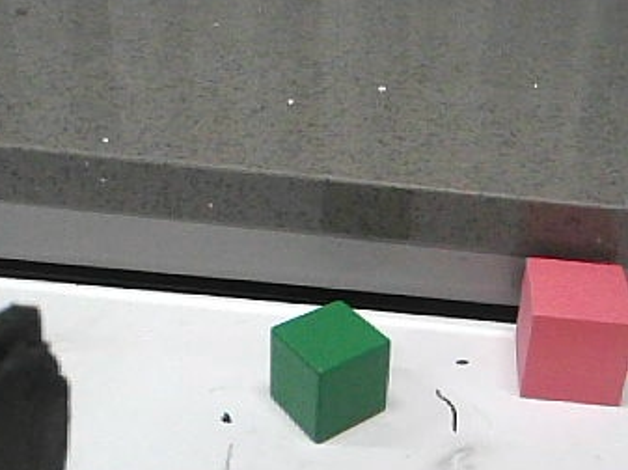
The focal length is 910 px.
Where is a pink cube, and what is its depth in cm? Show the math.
Location: (576, 323)
Opposite edges: (570, 399), (583, 264)
Size in the image = sqrt((583 - 570)^2 + (399 - 264)^2) = 136 px
Physical size ≈ 8.0 cm
Depth = focal length * physical size / size in the image = 910 * 8.0 / 136 = 53.5 cm
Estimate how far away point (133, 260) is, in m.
0.599
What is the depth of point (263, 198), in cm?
56.8
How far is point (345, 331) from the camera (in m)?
0.498
